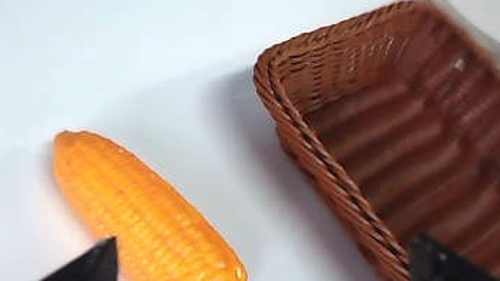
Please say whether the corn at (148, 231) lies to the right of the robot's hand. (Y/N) N
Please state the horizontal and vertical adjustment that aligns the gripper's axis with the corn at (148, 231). 5.9 centimeters to the left and 9.2 centimeters down
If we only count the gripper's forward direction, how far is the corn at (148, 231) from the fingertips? approximately 17.3 centimeters
